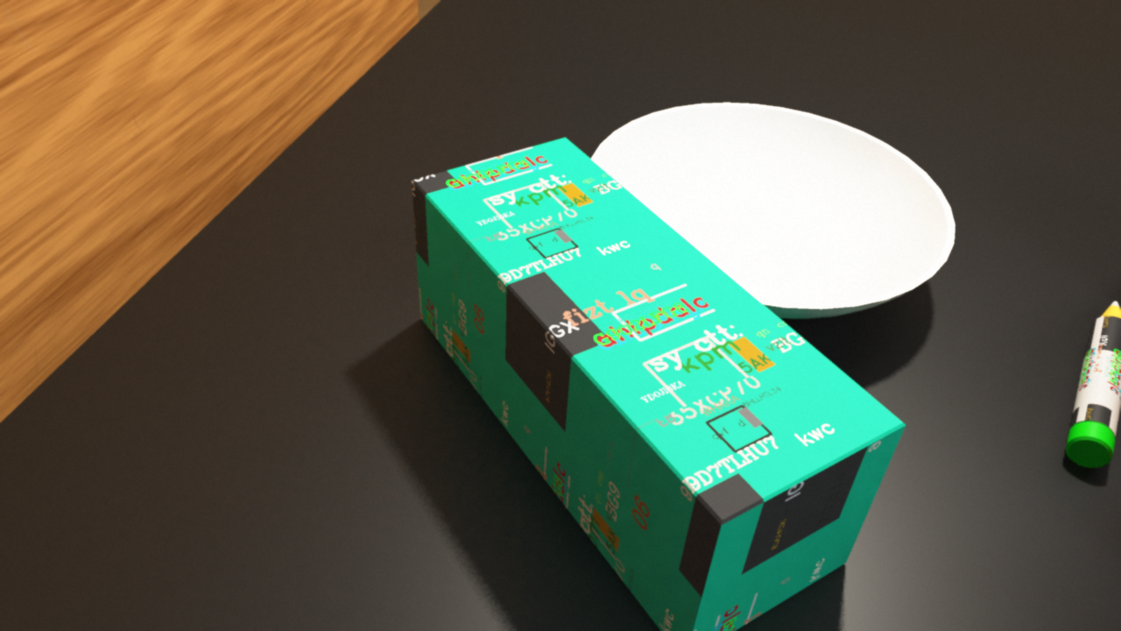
[request] How far back from the lens is the bowl at column 787, row 203?
[reply] approximately 0.484 metres
[request] Need to know if the point at column 871, row 214 is further from the camera than the marker at column 1098, row 394. Yes or no?
[reply] yes
[request] For the log: distance between the marker at column 1098, row 394 and the box at column 647, row 386?
[reply] approximately 0.209 metres
[request] The bowl at column 787, row 203 from the point at column 871, row 214, distance?
[reply] approximately 0.043 metres
